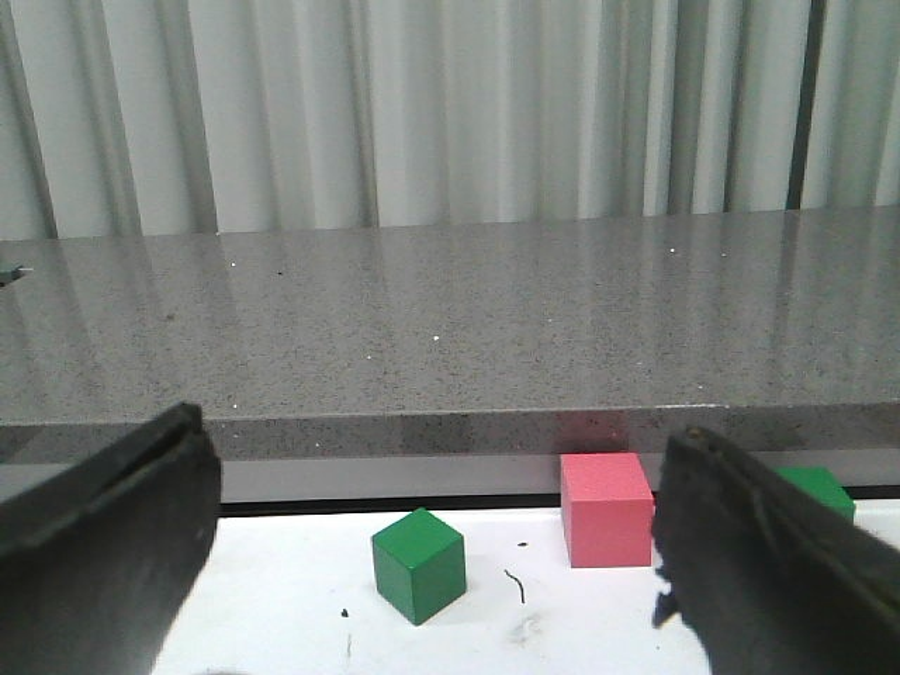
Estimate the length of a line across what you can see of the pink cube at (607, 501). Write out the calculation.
Actual size ≈ 8.3 cm
Edges: (607, 453), (607, 566)
Size in the image = 566 − 453 = 113 px
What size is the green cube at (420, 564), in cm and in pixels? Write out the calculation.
Actual size ≈ 6.8 cm
Edges: (392, 523), (448, 604)
Size in the image = √((448 − 392)² + (604 − 523)²) = 98 px
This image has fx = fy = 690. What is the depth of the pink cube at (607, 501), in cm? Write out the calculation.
Distance from the camera = focal length × actual size / size in the image = 690 × 8.3 / 113 = 50.7 cm
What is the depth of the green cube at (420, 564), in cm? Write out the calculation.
Distance from the camera = focal length × actual size / size in the image = 690 × 6.8 / 98 = 47.9 cm
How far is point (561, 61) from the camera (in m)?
1.088
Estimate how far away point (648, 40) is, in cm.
107.1
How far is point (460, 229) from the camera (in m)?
1.137
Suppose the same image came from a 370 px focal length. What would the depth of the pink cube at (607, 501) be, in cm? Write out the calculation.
Distance from the camera = focal length × actual size / size in the image = 370 × 8.3 / 113 = 27.2 cm
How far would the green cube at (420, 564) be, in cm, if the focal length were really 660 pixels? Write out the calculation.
Distance from the camera = focal length × actual size / size in the image = 660 × 6.8 / 98 = 45.8 cm
